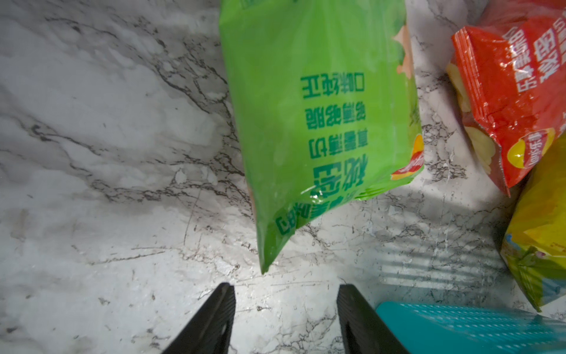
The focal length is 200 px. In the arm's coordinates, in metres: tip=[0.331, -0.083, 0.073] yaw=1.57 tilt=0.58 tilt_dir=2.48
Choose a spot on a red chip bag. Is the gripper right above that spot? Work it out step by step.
Red chip bag: pixel (508, 76)
Going straight down, the gripper lands at: (256, 249)
Error right in the image ≈ 0.188 m
Error up in the image ≈ 0.125 m
Image right, in the arm's axes = (cos(yaw), sin(yaw)) = (cos(1.57), sin(1.57)) = (0.001, 1.000)
Image up, in the arm's axes = (-sin(yaw), cos(yaw)) = (-1.000, 0.001)
Move = error right × image right + error up × image up = 0.188 × (0.001, 1.000) + 0.125 × (-1.000, 0.001) = (-0.125, 0.188) m
Goal = tip + move = (0.331, -0.083) + (-0.125, 0.188) = (0.206, 0.105) m
Length of the move = √((-0.125)² + 0.188²) = 0.226 m
Lined up (within 0.02 m)? 0.226 ≥ 0.02, so no
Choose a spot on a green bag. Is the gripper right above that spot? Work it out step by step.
Green bag: pixel (319, 58)
Going straight down, the gripper lands at: (256, 249)
Error right in the image ≈ 0.009 m
Error up in the image ≈ 0.098 m
Image right, in the arm's axes = (cos(yaw), sin(yaw)) = (cos(1.57), sin(1.57)) = (0.001, 1.000)
Image up, in the arm's axes = (-sin(yaw), cos(yaw)) = (-1.000, 0.001)
Move = error right × image right + error up × image up = 0.009 × (0.001, 1.000) + 0.098 × (-1.000, 0.001) = (-0.098, 0.009) m
Goal = tip + move = (0.331, -0.083) + (-0.098, 0.009) = (0.233, -0.074) m
Length of the move = √((-0.098)² + 0.009²) = 0.098 m
Lined up (within 0.02 m)? 0.098 ≥ 0.02, so no
